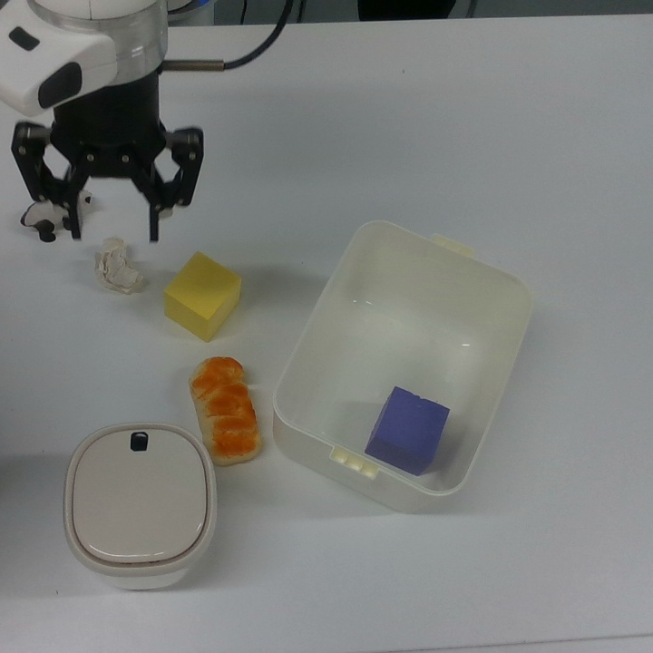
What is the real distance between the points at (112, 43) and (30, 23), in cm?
5.1
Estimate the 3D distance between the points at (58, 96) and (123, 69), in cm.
4.6
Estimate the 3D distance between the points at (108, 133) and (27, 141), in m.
0.077
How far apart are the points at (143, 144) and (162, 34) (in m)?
0.096
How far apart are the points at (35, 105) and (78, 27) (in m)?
0.052
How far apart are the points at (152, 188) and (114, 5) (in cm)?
17.0
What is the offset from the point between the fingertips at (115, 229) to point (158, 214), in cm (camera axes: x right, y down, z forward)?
3.8, -0.9, -2.4
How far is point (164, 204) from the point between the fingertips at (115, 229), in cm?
6.1
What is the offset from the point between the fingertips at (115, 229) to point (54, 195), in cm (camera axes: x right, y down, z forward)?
-4.2, -2.1, -4.2
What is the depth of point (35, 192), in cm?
62.8
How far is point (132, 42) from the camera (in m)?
0.493
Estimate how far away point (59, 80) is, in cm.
48.2
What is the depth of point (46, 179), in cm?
63.5
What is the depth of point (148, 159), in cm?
60.3
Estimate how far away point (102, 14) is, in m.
0.470
